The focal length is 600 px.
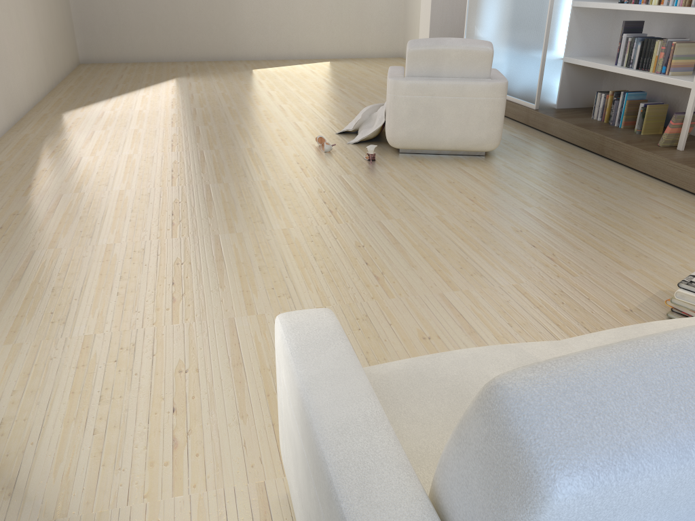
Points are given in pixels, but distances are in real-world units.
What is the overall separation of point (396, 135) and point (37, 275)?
2778 millimetres

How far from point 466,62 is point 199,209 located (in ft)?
7.43

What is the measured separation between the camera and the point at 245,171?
14.0 feet

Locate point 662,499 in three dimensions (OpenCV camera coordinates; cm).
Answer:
(33, 25, 64)

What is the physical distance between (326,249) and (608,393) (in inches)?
95.9

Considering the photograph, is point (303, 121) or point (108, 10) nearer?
point (303, 121)

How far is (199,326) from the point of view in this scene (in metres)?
2.35

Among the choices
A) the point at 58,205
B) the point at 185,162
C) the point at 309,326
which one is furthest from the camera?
the point at 185,162

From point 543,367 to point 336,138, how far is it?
466 cm

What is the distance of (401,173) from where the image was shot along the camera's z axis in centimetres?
426

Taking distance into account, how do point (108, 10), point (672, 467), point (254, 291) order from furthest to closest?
1. point (108, 10)
2. point (254, 291)
3. point (672, 467)

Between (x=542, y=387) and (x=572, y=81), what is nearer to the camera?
(x=542, y=387)

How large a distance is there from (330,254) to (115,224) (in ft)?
4.09

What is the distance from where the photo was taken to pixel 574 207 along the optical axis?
12.0 ft

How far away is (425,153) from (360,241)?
6.10 feet

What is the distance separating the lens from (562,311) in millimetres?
2490

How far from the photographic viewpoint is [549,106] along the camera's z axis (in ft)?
18.5

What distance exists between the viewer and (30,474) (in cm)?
164

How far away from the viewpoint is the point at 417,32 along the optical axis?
9.95 m

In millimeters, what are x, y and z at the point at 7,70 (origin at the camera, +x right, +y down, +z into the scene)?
(-3102, -1739, 5497)

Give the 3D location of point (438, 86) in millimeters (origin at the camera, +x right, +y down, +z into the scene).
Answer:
(665, -1277, 4416)

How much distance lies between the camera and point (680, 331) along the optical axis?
726mm

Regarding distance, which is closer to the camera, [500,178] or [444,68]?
[500,178]
